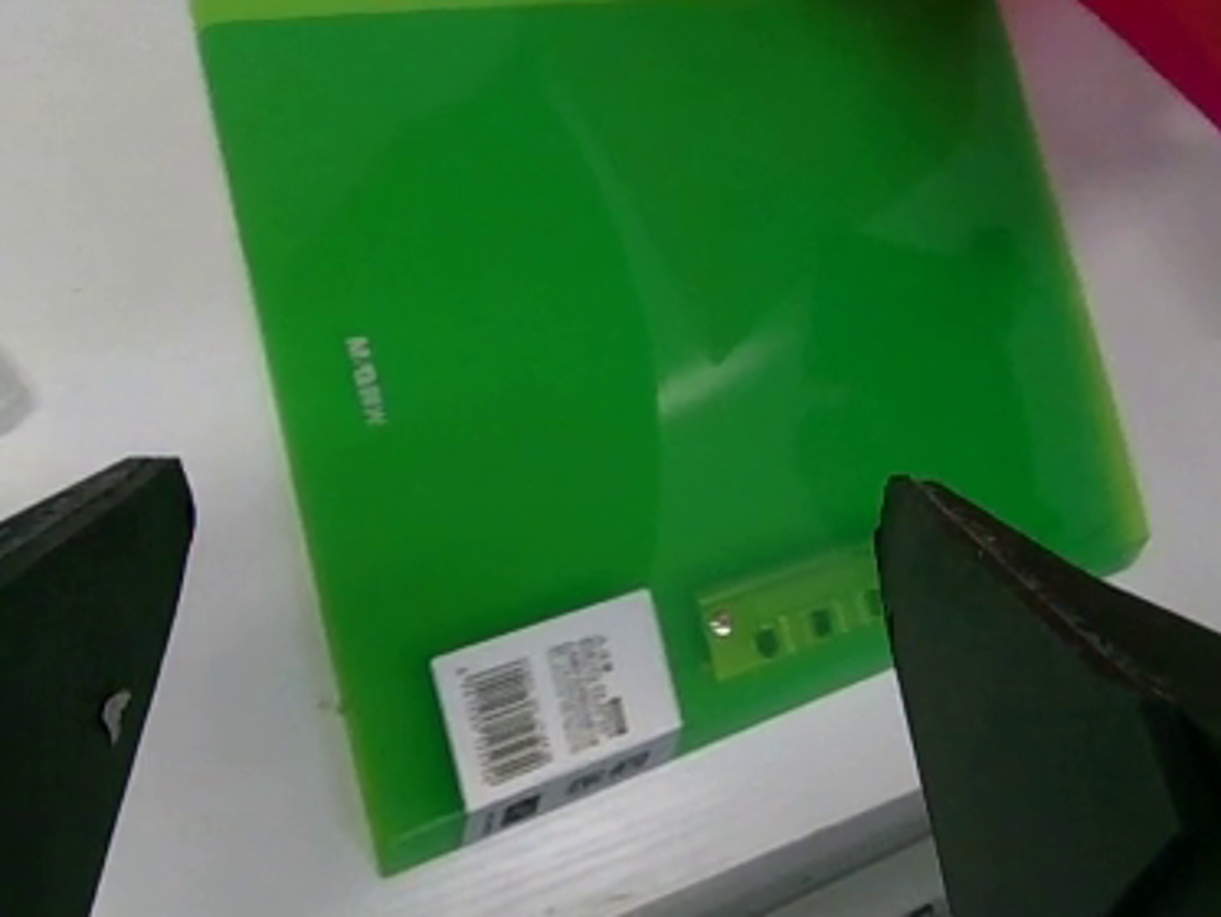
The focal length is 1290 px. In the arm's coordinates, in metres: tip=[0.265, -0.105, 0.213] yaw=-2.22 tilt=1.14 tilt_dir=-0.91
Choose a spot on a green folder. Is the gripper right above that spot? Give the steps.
Green folder: pixel (646, 260)
Going straight down, the gripper lands at: (160, 547)
Error right in the picture ≈ 0.141 m
Error up in the picture ≈ 0.092 m
Picture right, in the arm's axes = (cos(yaw), sin(yaw)) = (cos(-2.22), sin(-2.22)) = (-0.605, -0.797)
Picture up, in the arm's axes = (-sin(yaw), cos(yaw)) = (0.797, -0.605)
Move = error right × picture right + error up × picture up = 0.141 × (-0.605, -0.797) + 0.092 × (0.797, -0.605) = (-0.012, -0.168) m
New position = tip + move = (0.265, -0.105) + (-0.012, -0.168) = (0.253, -0.273) m
Distance to move = √((-0.012)² + (-0.168)²) = 0.168 m
Lined up (within 0.02 m)? 0.168 ≥ 0.02, so no
